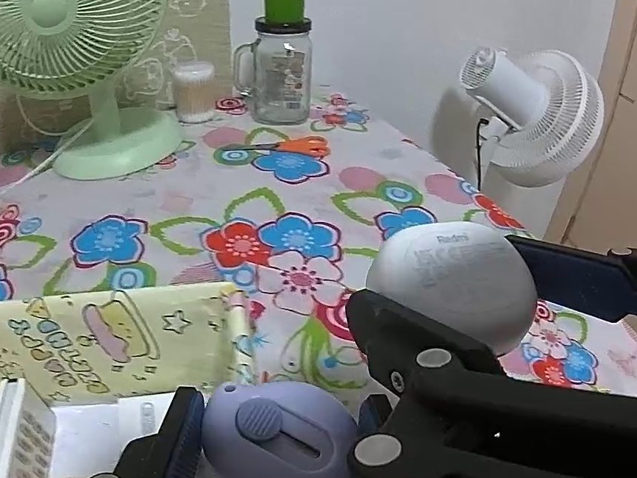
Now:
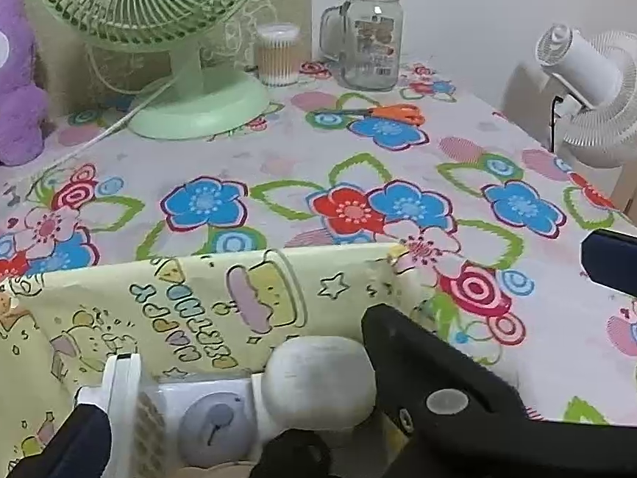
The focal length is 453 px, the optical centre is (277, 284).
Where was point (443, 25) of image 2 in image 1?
[365, 54]
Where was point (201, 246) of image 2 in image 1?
[99, 282]
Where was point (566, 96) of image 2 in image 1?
[491, 118]
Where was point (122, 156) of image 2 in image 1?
[43, 196]
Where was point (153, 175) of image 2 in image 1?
[67, 214]
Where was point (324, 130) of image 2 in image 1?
[229, 166]
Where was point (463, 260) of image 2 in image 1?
[343, 288]
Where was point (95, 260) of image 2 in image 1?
[10, 295]
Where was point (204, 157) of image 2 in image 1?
[112, 197]
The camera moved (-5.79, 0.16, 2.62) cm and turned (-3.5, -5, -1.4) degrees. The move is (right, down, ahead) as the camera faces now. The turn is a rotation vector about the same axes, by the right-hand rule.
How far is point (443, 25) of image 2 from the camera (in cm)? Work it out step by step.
Match in image 1: (365, 54)
Lens distortion: too large to triangulate
Depth by eye ≈ 63.8 cm
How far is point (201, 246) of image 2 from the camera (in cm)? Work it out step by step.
Match in image 1: (99, 282)
Lens distortion: too large to triangulate
Depth by eye ≈ 34.0 cm
